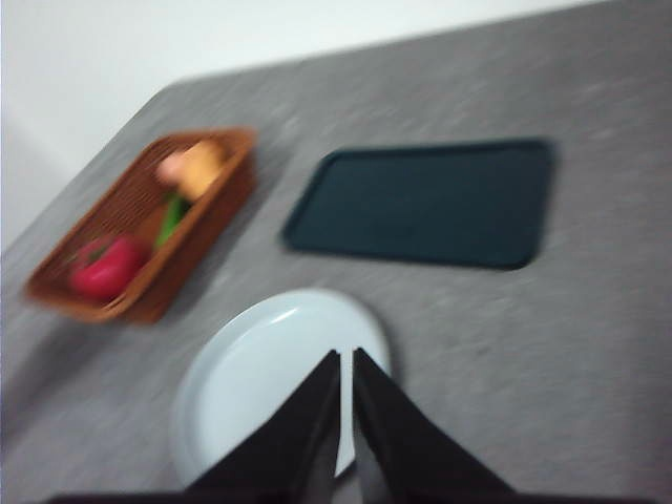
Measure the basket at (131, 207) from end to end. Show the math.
Real span ≈ 28.3 cm
Endpoints: (75, 318), (242, 128)
Span in the image = √((242 − 75)² + (318 − 128)²) = 253 px
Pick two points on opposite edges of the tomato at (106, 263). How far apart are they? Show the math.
Real span ≈ 8.2 cm
Endpoints: (81, 294), (129, 235)
Span in the image = √((129 − 81)² + (294 − 235)²) = 76 px
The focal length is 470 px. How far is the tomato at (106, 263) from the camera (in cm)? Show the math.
Depth = focal length × real span / span in the image = 470 × 8.2 / 76 = 50.7 cm
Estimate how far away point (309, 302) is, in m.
0.431
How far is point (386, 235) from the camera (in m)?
0.460
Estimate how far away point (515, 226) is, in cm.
40.8
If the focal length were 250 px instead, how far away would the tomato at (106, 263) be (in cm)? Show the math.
Depth = focal length × real span / span in the image = 250 × 8.2 / 76 = 27.0 cm
